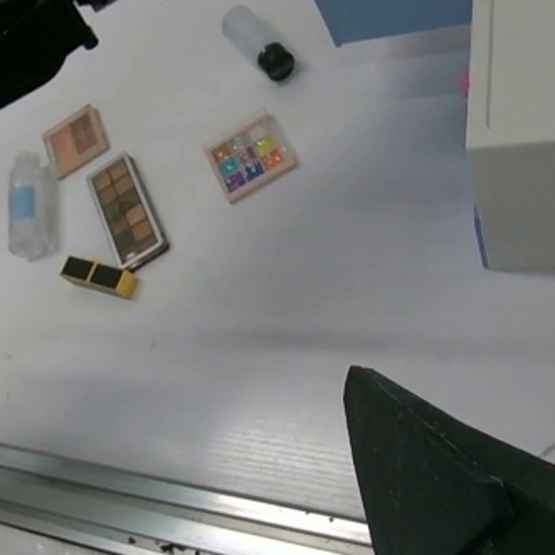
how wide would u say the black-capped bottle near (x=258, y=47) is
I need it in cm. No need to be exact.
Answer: The width of the black-capped bottle near (x=258, y=47) is 4 cm.
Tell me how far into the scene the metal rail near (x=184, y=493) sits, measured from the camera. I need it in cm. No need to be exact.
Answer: Measured from the camera, the metal rail near (x=184, y=493) is 52 cm away.
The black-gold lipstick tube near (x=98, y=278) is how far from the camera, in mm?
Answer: Along the camera's viewing axis, the black-gold lipstick tube near (x=98, y=278) is 616 mm out.
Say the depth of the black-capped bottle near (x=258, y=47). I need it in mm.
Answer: The camera is separated from the black-capped bottle near (x=258, y=47) by 627 mm.
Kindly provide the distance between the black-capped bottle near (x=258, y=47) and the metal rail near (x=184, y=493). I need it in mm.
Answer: Measured in 3D, the distance from the black-capped bottle near (x=258, y=47) to the metal rail near (x=184, y=493) is 413 mm.
